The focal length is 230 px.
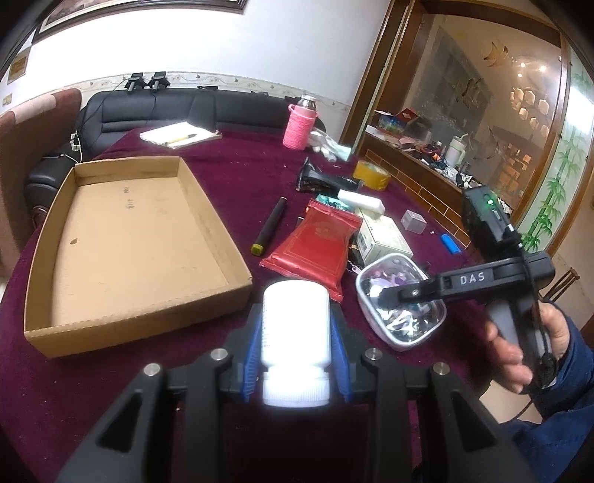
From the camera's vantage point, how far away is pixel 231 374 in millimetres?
68

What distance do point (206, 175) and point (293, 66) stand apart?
5.533ft

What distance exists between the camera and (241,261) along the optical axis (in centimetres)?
20.0

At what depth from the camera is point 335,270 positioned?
230 mm

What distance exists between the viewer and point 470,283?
12.4 cm

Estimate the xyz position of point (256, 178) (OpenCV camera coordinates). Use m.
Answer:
(-0.080, -0.147, 0.440)

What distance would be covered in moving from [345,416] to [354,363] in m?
0.122

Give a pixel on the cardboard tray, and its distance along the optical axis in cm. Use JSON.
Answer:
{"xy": [130, 238], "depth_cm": 21.3}

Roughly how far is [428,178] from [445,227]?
11.42 inches

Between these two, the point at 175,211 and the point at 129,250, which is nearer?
the point at 129,250

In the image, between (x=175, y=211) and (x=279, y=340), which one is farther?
(x=175, y=211)

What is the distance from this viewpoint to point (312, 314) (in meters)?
0.094

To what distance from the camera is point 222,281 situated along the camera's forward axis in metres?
0.220

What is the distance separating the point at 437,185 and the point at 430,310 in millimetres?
1142

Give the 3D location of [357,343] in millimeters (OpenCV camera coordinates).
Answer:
(24, 36, 82)

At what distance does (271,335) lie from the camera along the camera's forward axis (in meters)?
0.090

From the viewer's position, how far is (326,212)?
0.317 meters

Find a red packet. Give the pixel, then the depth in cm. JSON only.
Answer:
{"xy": [316, 245], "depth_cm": 25.5}

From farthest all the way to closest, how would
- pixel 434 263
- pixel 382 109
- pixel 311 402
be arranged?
pixel 382 109
pixel 434 263
pixel 311 402

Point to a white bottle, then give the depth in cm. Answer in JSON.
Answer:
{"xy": [295, 327], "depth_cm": 8.9}
